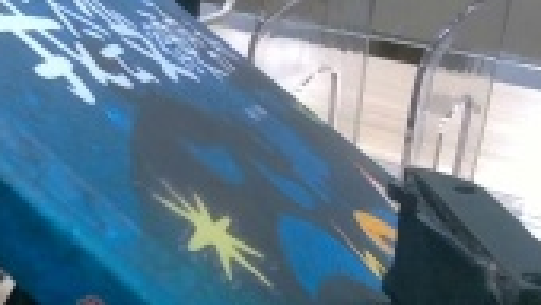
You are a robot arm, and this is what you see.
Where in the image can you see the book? (58, 96)
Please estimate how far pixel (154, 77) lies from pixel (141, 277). Somewhere around 9.9cm.
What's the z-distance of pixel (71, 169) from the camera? Maybe 7.5cm.
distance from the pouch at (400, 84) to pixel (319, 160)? The camera can't see the pouch from here.
